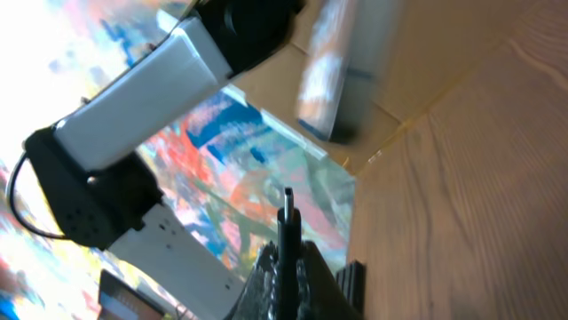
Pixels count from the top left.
Question: Camera-to-point at x=62, y=125 range? Round it.
Answer: 10 inches

Question: I want to know how far the point at x=63, y=105 is from the camera. Round it.
Answer: 43 inches

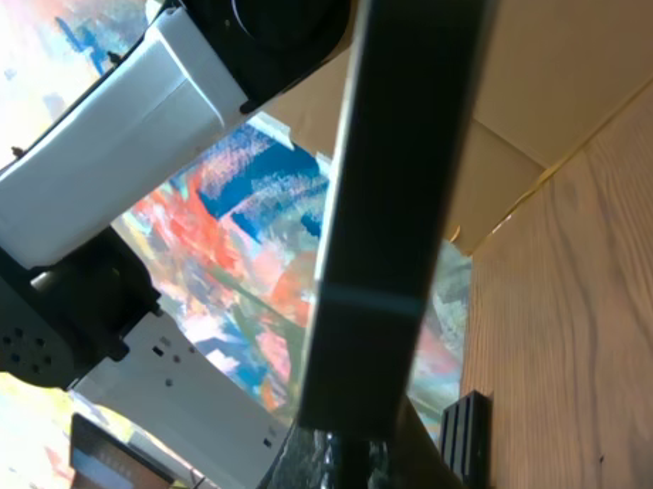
Question: Camera-to-point at x=166, y=231 range? Round it.
Answer: 44 inches

Question: I want to know how far the point at x=496, y=186 is from the camera. Round it.
Answer: 30 inches

